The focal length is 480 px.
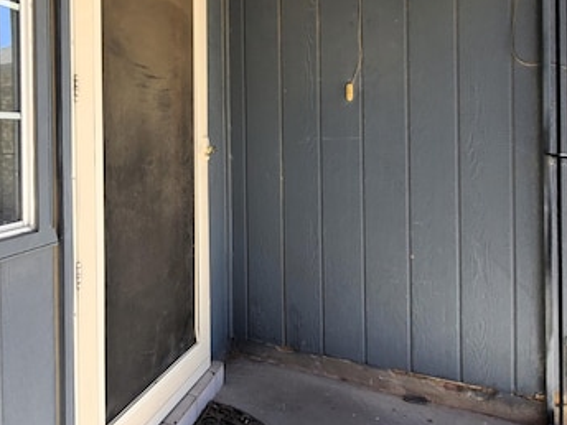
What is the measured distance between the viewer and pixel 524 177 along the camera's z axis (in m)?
2.44

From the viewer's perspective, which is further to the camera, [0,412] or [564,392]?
[564,392]

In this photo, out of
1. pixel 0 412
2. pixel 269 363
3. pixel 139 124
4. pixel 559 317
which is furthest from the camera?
pixel 269 363

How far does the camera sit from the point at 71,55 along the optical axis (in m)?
1.31

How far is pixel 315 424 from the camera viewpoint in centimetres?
235

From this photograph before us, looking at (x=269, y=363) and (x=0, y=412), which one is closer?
(x=0, y=412)

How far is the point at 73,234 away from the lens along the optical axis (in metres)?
1.41

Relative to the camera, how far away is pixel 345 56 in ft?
8.13

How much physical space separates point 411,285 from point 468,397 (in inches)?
21.5

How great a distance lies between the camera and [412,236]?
2.57m

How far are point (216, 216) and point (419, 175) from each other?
1.03m

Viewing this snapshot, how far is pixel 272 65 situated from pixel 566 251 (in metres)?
1.58

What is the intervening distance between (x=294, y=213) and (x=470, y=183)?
85 cm

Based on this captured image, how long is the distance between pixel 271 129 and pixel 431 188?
837 mm

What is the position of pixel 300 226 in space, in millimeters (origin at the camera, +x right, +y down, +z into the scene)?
(72, 60, 2674)

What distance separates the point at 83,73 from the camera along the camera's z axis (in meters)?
1.38

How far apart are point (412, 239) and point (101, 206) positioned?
1.60 m

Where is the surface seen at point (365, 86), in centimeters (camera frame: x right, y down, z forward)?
(40, -64, 248)

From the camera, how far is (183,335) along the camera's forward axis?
222cm

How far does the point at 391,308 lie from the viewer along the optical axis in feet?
8.71

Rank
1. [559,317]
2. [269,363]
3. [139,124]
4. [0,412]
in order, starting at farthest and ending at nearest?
1. [269,363]
2. [559,317]
3. [139,124]
4. [0,412]

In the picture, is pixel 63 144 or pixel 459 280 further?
pixel 459 280

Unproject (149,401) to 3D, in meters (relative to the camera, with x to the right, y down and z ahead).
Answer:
(-0.53, 0.72, 1.93)
